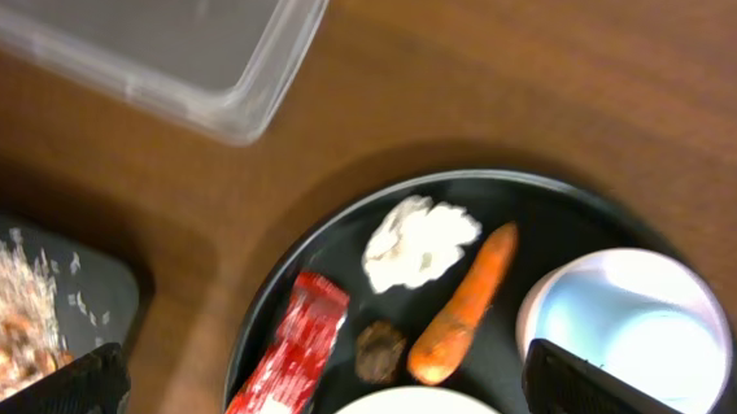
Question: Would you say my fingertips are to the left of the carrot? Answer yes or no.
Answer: Yes

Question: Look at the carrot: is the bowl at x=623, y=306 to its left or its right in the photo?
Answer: Right

